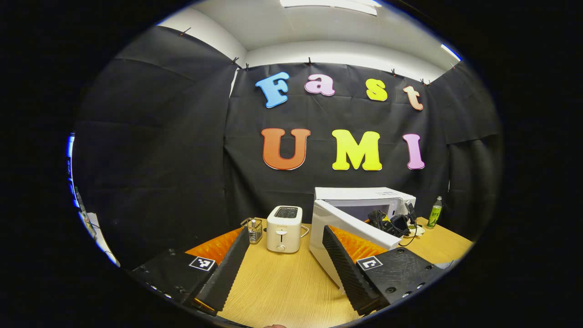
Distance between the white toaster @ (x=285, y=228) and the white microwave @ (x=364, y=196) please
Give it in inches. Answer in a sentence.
distance from the white toaster @ (x=285, y=228) to the white microwave @ (x=364, y=196) is roughly 12.6 in
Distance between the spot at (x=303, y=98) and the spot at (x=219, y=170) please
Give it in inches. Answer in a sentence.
distance from the spot at (x=303, y=98) to the spot at (x=219, y=170) is roughly 29.5 in
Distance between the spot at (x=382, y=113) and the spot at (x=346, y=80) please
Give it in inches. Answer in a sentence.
distance from the spot at (x=382, y=113) to the spot at (x=346, y=80) is roughly 14.6 in
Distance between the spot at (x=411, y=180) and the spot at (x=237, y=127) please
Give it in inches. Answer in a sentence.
distance from the spot at (x=411, y=180) to the spot at (x=237, y=127) is roughly 47.7 in
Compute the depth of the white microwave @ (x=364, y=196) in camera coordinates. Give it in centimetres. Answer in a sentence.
From the viewpoint of this photo, the white microwave @ (x=364, y=196) is 49.5 cm away.
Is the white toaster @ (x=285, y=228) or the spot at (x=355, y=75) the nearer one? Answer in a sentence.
Between the white toaster @ (x=285, y=228) and the spot at (x=355, y=75), the one that comes first in depth is the white toaster @ (x=285, y=228).
